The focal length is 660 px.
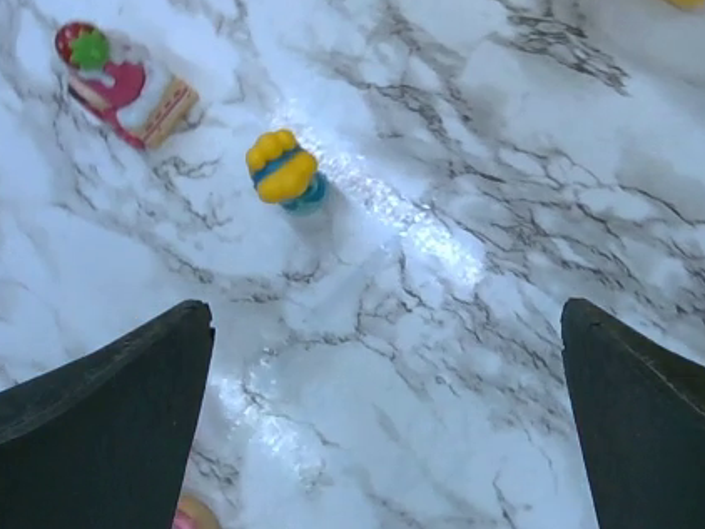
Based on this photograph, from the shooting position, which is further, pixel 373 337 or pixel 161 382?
pixel 373 337

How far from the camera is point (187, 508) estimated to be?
0.31m

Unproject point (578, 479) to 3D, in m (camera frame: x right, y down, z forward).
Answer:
(0.100, 0.095, 0.285)

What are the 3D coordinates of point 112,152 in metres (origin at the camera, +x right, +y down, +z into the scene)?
(-0.126, -0.060, 0.355)

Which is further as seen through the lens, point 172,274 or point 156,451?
point 172,274

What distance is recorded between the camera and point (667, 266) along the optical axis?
289 millimetres

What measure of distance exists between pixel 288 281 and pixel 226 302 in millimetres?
33

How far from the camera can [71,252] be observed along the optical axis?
1.154 feet

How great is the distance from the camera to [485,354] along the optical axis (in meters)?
0.30

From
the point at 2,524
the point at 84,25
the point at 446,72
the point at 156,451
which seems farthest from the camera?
the point at 446,72

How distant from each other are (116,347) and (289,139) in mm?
179

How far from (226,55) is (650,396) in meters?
0.31

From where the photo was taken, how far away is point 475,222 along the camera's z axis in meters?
0.31

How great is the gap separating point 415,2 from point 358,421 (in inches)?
8.36

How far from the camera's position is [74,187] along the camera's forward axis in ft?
1.17

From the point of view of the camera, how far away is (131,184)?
0.35 meters

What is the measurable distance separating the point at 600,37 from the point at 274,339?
0.717 feet

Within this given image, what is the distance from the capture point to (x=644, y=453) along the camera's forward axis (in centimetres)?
9.4

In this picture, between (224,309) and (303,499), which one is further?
(224,309)

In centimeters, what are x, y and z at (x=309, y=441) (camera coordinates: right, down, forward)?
(-1.9, 8.2, 31.2)

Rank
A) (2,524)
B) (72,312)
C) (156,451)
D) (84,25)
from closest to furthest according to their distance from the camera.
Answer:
(2,524) → (156,451) → (84,25) → (72,312)

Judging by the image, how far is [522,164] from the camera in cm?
30.9

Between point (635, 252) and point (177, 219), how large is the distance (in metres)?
0.23
